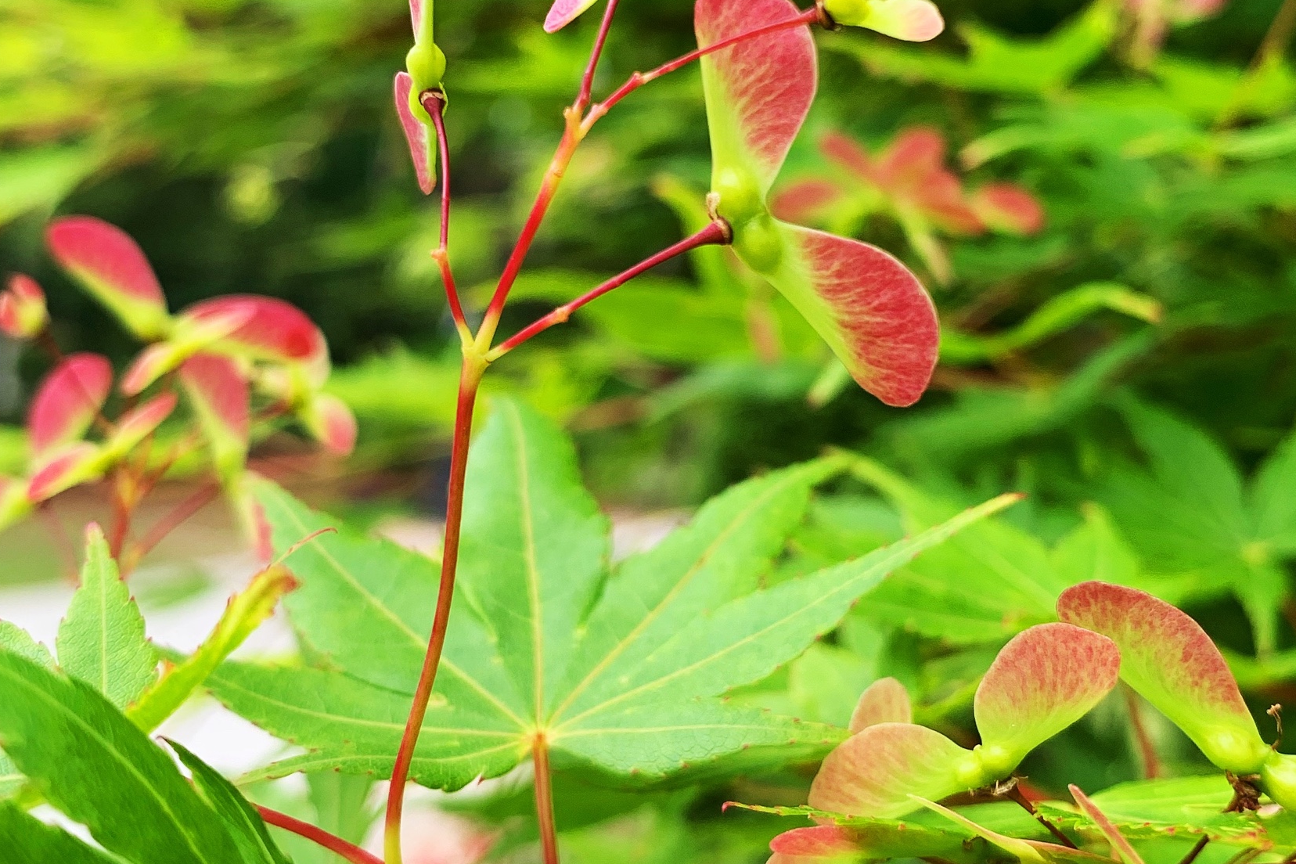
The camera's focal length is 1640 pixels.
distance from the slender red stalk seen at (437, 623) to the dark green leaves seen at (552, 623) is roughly 24 millimeters
